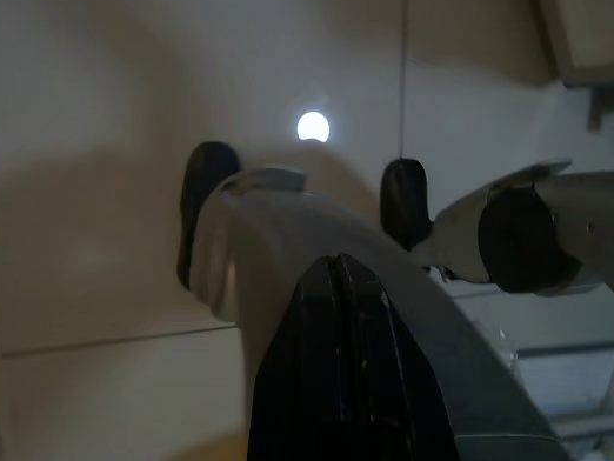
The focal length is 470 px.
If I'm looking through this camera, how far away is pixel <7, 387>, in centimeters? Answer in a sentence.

In this image, the depth of pixel <7, 387> is roughly 55.9 cm.

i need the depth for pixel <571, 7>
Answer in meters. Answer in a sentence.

Pixel <571, 7> lies at roughly 0.589 m from the camera.

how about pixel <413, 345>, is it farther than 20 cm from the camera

No

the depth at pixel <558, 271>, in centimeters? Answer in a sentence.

From the viewpoint of this photo, pixel <558, 271> is 32.5 cm away.

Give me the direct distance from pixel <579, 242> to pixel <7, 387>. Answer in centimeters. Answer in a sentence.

distance from pixel <579, 242> to pixel <7, 387> is roughly 62.3 cm

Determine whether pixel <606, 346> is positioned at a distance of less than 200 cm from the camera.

Yes

